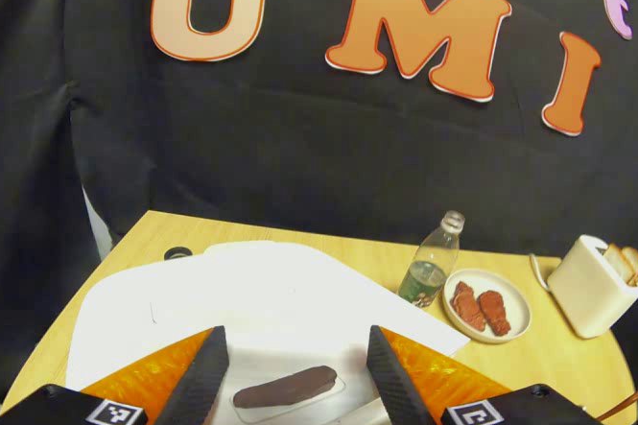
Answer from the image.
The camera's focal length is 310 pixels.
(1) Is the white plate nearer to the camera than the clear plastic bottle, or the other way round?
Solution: The clear plastic bottle is closer.
